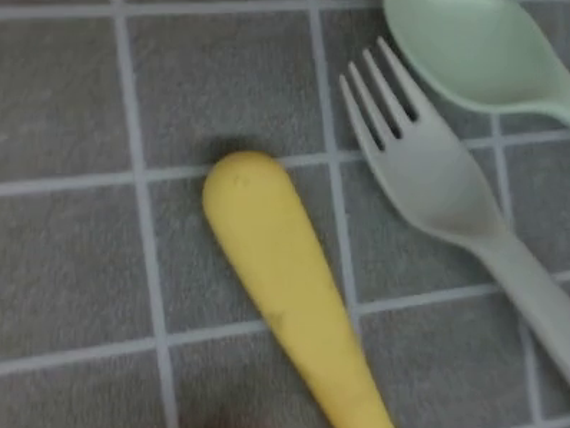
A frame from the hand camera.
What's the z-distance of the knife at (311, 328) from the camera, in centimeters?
21.1
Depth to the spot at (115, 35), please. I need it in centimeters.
21.7
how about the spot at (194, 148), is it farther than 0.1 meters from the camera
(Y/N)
Y
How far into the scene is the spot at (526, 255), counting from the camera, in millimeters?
237
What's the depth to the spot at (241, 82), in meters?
0.223
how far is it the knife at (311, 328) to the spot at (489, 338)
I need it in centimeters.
5.4
